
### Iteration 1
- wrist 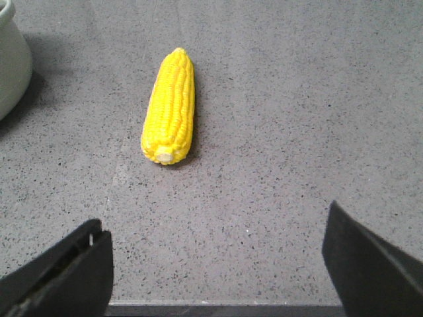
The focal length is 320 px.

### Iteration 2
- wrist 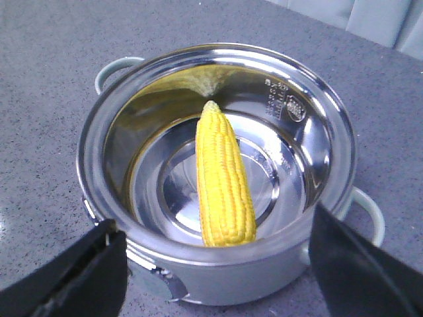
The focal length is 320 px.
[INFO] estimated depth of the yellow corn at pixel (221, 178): 0.300 metres
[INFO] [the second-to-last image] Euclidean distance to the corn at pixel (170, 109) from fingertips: 0.230 metres
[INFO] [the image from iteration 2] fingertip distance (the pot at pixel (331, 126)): 0.206 metres
